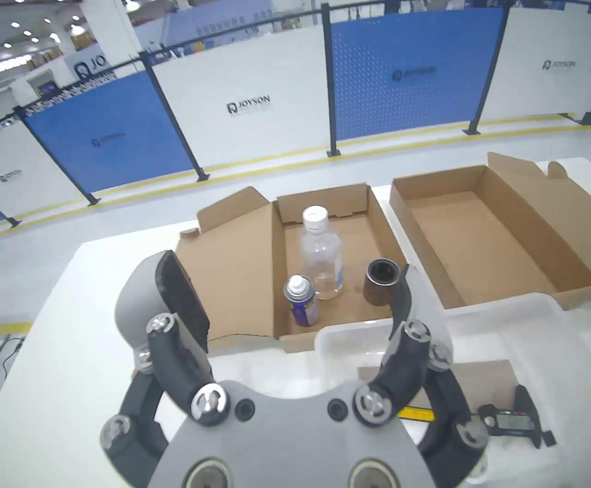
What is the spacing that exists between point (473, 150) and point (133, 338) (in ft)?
9.083

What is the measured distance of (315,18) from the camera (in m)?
1.590

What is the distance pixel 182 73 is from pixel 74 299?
83.54 inches

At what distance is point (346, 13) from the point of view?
155.8 cm

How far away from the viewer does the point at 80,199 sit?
266.1cm

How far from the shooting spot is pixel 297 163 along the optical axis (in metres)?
2.331

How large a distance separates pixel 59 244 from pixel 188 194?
144.2 cm

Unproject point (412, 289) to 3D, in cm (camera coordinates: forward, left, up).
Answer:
(10.0, -5.5, -1.6)

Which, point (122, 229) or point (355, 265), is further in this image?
point (122, 229)

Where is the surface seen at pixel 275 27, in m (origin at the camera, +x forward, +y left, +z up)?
(1.646, 0.123, 1.792)

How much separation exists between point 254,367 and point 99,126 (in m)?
2.862

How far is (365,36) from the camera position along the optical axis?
1648 mm

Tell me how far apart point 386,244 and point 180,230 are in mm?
513

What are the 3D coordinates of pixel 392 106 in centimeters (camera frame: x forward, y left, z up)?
(204.9, -96.6, 141.0)

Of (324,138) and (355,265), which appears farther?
(324,138)

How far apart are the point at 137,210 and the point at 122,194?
0.533 metres

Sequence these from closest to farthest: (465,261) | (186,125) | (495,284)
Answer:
1. (495,284)
2. (465,261)
3. (186,125)

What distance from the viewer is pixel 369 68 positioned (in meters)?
1.814

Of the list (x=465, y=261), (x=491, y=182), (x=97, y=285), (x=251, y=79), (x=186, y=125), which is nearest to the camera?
(x=465, y=261)

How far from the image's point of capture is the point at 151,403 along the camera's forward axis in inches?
2.99

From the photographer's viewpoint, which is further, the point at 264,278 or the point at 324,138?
the point at 324,138

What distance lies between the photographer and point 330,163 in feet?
7.190

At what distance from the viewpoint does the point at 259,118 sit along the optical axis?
6.897 feet
